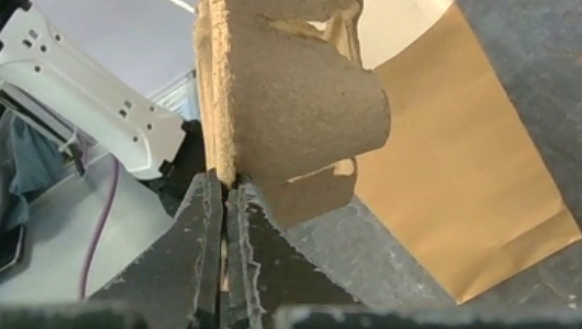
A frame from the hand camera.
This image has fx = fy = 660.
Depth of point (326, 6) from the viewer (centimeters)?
16.4 cm.
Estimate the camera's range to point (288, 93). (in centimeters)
Approximately 14.4 cm.
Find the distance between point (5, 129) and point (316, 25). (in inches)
My estimate is 36.2 in.
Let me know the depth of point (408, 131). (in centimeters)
Somewhere near 40.8 cm.
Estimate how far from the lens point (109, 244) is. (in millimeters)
Approximately 846 mm.
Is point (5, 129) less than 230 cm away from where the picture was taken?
Yes.
